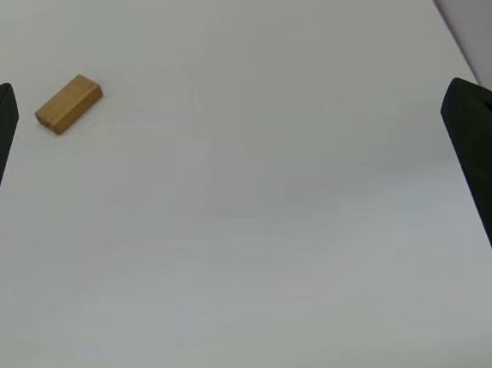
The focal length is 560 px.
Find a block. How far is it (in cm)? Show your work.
Pixel: (82, 92)
Edges: (45, 126), (94, 81)
Apparent span = sqrt((94 - 45)**2 + (126 - 81)**2) = 67 px
Actual span ~ 6.1 cm
Depth = focal length * actual span / apparent span = 560 * 6.1 / 67 = 51.0 cm
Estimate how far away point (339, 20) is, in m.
0.542
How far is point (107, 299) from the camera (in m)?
0.393
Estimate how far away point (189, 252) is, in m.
0.406
